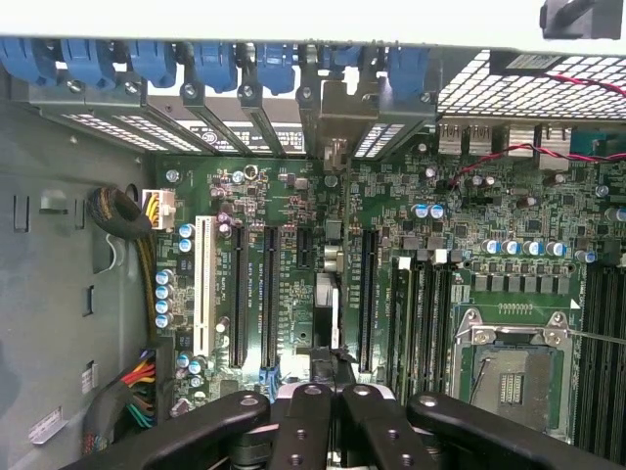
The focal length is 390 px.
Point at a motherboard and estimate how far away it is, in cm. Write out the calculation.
Position in the image: (451, 286)
Edges: (157, 265), (585, 293)
Size in pixels = √((585 − 157)² + (293 − 265)²) = 429 px
Physical size ≈ 27.4 cm
Distance = focal length × physical size ÷ size in pixels = 390 × 27.4 ÷ 429 = 24.9 cm
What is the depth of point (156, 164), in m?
0.242
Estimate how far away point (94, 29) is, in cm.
9.2
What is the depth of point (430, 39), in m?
0.091
